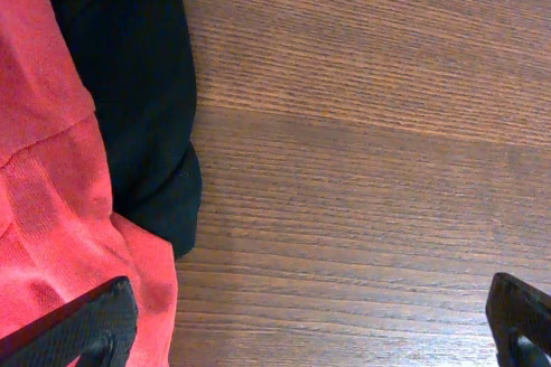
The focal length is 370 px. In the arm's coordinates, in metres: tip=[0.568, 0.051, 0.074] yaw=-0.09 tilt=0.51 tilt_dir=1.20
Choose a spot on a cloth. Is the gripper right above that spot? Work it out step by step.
Cloth: pixel (46, 240)
Spot straight below the gripper: (286, 243)
Offset right in the image ≈ -0.081 m
Offset up in the image ≈ 0.010 m
Image right, in the arm's axes = (cos(yaw), sin(yaw)) = (cos(-0.09), sin(-0.09)) = (0.996, -0.090)
Image up, in the arm's axes = (-sin(yaw), cos(yaw)) = (0.090, 0.996)
Move = offset right · image right + offset up · image up = -0.081 · (0.996, -0.090) + 0.010 · (0.090, 0.996) = (-0.080, 0.017) m
Target = tip + move = (0.568, 0.051) + (-0.080, 0.017) = (0.488, 0.068) m
Length of the move = √((-0.080)² + 0.017²) = 0.082 m
Lined up (within 0.02 m)? 0.082 ≥ 0.02, so no
